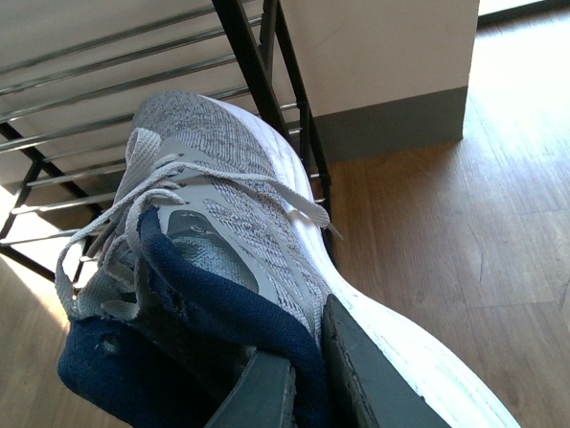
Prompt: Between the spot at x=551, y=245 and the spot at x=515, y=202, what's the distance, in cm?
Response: ~8.6 cm.

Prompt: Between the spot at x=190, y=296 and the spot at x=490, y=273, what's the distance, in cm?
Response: ~58.0 cm.

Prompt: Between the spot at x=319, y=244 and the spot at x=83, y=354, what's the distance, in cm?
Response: ~8.6 cm.

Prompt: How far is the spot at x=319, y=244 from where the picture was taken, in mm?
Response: ~147 mm.

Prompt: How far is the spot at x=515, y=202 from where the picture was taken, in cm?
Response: ~60.8 cm.

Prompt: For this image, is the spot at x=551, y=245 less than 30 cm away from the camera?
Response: No.

